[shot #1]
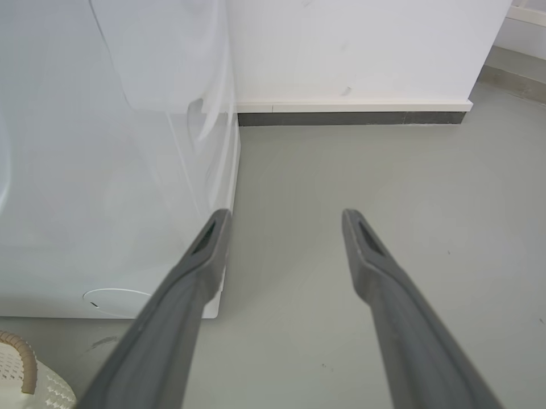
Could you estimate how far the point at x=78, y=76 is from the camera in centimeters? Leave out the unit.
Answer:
15.7
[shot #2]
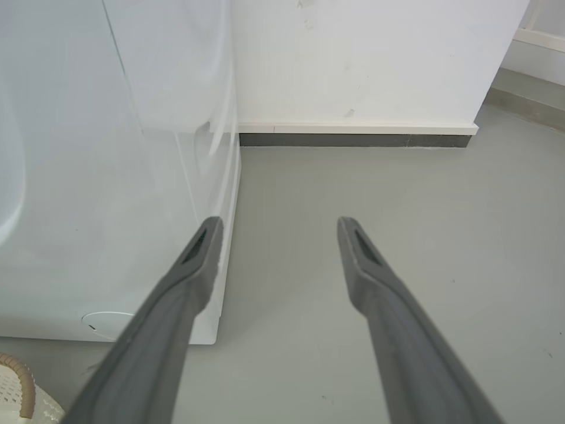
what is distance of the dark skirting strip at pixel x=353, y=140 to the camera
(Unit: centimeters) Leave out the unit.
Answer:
86.7
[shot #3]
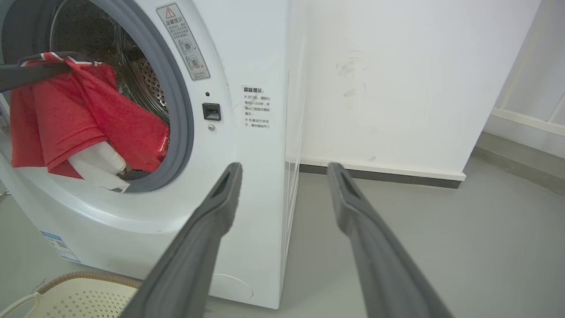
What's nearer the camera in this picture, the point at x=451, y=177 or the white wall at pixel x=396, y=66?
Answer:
white wall at pixel x=396, y=66
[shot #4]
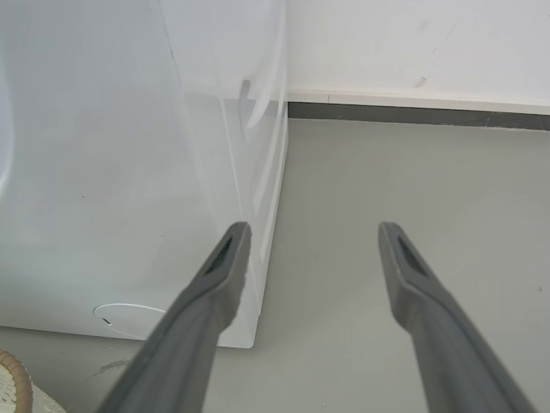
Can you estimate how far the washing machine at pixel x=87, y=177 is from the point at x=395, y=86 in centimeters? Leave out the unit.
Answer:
72.0
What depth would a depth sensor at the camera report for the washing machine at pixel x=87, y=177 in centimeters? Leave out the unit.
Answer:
20.7
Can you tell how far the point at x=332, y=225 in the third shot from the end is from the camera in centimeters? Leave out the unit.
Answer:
65.8
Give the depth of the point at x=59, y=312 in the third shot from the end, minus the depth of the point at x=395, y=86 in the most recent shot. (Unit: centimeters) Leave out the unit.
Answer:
-39.3
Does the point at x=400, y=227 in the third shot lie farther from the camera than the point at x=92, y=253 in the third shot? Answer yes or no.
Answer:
yes
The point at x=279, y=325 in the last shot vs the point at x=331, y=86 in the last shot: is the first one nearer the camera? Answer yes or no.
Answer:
yes
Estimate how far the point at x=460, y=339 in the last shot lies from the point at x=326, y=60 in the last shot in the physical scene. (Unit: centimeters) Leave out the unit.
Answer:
76.1
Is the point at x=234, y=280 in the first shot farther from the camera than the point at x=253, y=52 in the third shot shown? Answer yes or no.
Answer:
yes
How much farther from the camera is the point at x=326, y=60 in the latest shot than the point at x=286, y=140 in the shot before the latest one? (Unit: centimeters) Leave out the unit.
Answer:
45.9
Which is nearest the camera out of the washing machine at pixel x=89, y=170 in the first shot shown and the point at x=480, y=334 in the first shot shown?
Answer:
washing machine at pixel x=89, y=170 in the first shot shown
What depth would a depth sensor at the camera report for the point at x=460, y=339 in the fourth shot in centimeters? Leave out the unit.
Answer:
6.7
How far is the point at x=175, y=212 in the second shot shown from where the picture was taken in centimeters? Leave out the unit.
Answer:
24.4
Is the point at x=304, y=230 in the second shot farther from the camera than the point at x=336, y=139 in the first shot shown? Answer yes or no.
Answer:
no
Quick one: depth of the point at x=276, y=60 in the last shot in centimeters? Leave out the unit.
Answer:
50.2
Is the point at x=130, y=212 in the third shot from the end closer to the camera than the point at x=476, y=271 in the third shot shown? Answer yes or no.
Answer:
yes
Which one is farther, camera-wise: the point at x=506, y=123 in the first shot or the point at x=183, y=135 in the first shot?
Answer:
point at x=506, y=123 in the first shot
